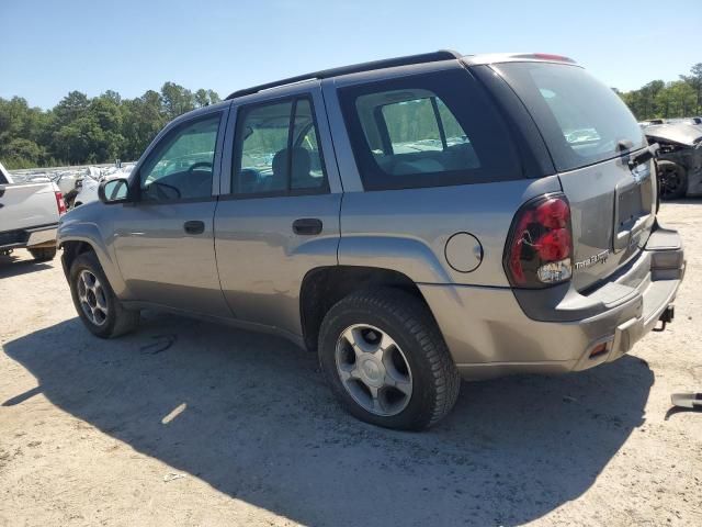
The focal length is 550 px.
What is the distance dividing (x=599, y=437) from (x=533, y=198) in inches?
54.8

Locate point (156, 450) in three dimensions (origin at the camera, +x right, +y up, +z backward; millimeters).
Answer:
(-1110, -1066, -3131)

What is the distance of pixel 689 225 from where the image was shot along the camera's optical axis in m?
7.56

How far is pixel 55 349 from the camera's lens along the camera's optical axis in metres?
4.97

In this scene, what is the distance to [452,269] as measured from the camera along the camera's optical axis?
258cm

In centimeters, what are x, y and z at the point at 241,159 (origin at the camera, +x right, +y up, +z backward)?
(-71, 68, -358)

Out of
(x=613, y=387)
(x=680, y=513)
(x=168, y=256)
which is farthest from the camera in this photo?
(x=168, y=256)

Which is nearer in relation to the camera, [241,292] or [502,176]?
[502,176]

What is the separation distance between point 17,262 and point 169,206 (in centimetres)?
699

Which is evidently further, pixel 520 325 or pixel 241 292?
pixel 241 292

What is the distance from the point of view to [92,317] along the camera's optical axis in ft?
16.9

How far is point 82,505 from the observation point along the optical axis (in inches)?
107

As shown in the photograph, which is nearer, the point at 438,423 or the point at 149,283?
the point at 438,423

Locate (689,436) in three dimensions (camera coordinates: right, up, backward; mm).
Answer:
(1719, -877, -2789)

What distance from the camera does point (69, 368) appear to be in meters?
4.49

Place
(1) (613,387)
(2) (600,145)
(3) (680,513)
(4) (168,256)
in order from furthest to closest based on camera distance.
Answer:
(4) (168,256)
(1) (613,387)
(2) (600,145)
(3) (680,513)

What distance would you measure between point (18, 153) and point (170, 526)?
87504mm

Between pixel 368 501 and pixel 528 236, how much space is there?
4.60 ft

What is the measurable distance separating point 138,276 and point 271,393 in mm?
1521

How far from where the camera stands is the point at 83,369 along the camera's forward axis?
4.45m

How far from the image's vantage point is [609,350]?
101 inches

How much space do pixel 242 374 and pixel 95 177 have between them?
15540 millimetres

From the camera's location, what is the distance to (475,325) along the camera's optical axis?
8.50 feet
